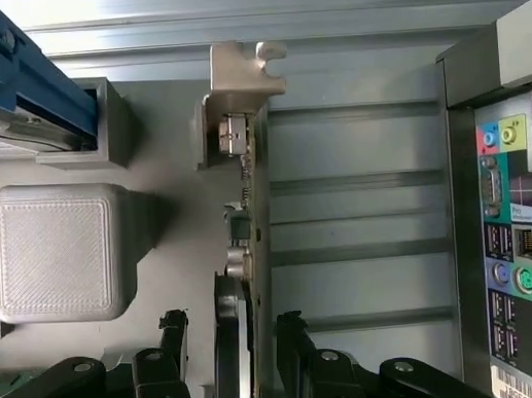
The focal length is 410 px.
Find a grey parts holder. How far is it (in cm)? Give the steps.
Position in the image: (68, 244)
Edge pixels: (70, 185), (74, 320)
Size in the image = √((74 - 70)² + (320 - 185)²) = 135 px
Physical size ≈ 2.8 cm
Distance from the camera = focal length × physical size / size in the image = 410 × 2.8 / 135 = 8.5 cm
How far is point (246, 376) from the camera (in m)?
0.15
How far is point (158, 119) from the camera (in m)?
0.22
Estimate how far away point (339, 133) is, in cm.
22.9
